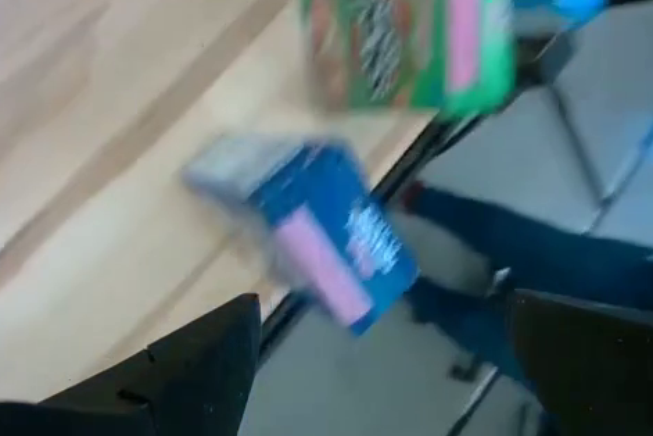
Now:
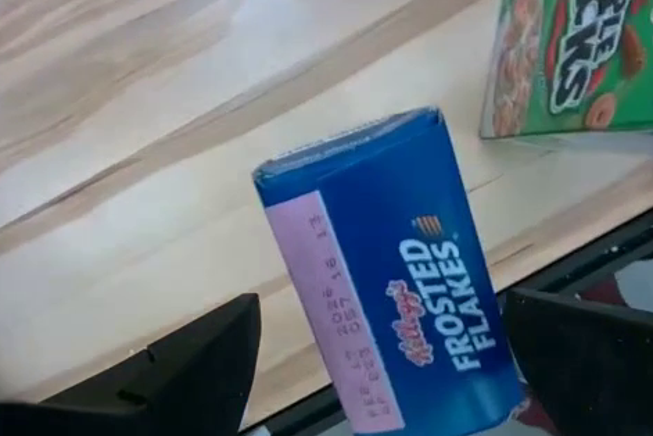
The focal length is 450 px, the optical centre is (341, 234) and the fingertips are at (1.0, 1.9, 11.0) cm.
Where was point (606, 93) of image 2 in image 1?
[402, 88]
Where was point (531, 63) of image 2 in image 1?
[339, 62]
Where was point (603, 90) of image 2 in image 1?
[400, 85]
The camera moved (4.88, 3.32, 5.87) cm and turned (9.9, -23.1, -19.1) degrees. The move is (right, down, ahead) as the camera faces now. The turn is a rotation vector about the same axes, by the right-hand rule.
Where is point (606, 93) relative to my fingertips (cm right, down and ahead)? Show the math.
Same point in image 1: (402, 88)
Lens distortion: small
Without the rotation = (402, 88) rotated by (-9.9, 23.1, 19.1) degrees = (640, 217)
Parallax in y = 217 - 93 = 124 px
Pixels from centre = 217 - 234 = -17 px
Depth = (focal length × move down - pixels from centre × move ahead) / parallax = (450 × 3.32 - (-17) × 5.87) / 124 = (1494 - (-99.79)) / 124 = 1593.79 / 124 = 12.9 cm
Right of the camera = (x - centre x) × depth / focal length = (606 - 341) × 12.9 / 450 = 7.6 cm
Down from the camera = (y - centre y) × depth / focal length = (93 - 234) × 12.9 / 450 = -4.0 cm
From the fingertips = (right, down, depth) - fingertips = (7.6, -4.0, 12.9) - (1.0, 1.9, 11.0) = (6.6, -5.9, 1.9) cm
Between the fingers? no
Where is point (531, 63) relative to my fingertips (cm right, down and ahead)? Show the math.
Same point in image 1: (339, 62)
Lens distortion: small
Without the rotation = (339, 62) rotated by (-9.9, 23.1, 19.1) degrees = (572, 173)
Parallax in y = 173 - 63 = 110 px
Pixels from centre = 173 - 234 = -61 px
Depth = (focal length × move down - pixels from centre × move ahead) / parallax = (450 × 3.32 - (-61) × 5.87) / 110 = (1494 - (-358.07)) / 110 = 1852.07 / 110 = 16.8 cm
Right of the camera = (x - centre x) × depth / focal length = (531 - 341) × 16.8 / 450 = 7.1 cm
Down from the camera = (y - centre y) × depth / focal length = (63 - 234) × 16.8 / 450 = -6.4 cm
From the fingertips = (right, down, depth) - fingertips = (7.1, -6.4, 16.8) - (1.0, 1.9, 11.0) = (6.1, -8.3, 5.8) cm
Between the fingers? no
